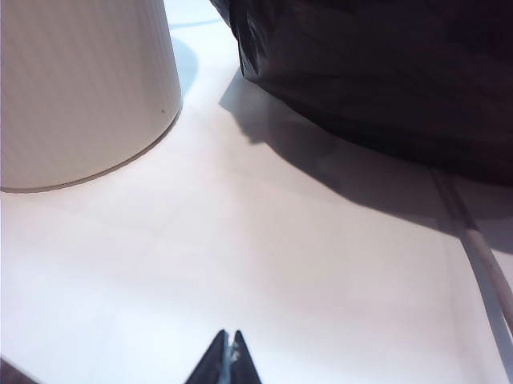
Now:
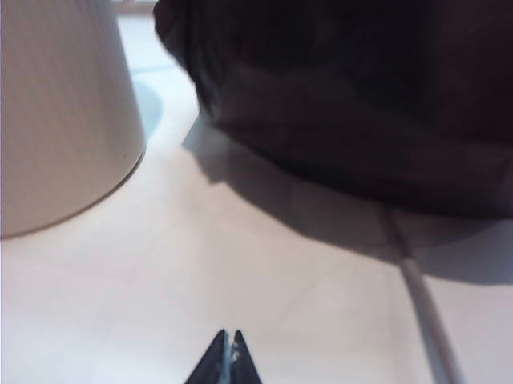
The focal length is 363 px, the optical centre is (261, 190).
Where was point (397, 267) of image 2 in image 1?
[459, 239]
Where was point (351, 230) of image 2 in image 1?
[405, 197]
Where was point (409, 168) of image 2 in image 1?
[490, 126]
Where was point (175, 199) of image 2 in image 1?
[213, 158]
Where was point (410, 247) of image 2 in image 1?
[473, 218]
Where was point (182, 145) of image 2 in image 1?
[220, 102]
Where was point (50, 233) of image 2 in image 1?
[88, 187]
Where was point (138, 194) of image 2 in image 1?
[175, 151]
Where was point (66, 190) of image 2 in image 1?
[104, 143]
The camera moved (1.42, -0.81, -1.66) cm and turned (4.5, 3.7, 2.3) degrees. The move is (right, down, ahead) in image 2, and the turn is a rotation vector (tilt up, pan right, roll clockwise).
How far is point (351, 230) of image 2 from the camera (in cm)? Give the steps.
Same point in image 1: (405, 197)
Lens distortion: small
Corrected for the turn = (405, 197) rotated by (-4.5, -3.7, -2.3) degrees = (380, 220)
Parallax in x = 380 − 351 = 29 px
Pixels from centre = 380 − 261 = 119 px
Depth = (focal length × move right − pixels from centre × move ahead) / parallax = (363 × 1.42 − 119 × (-1.66)) / 29 = (515.46 − (-197.54)) / 29 = 713 / 29 = 24.6 cm
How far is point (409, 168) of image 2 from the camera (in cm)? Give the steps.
Same point in image 1: (490, 126)
Lens distortion: small
Corrected for the turn = (490, 126) rotated by (-4.5, -3.7, -2.3) degrees = (454, 149)
Parallax in x = 454 − 409 = 45 px
Pixels from centre = 454 − 261 = 193 px
Depth = (focal length × move right − pixels from centre × move ahead) / parallax = (363 × 1.42 − 193 × (-1.66)) / 45 = (515.46 − (-320.38)) / 45 = 835.84 / 45 = 18.6 cm
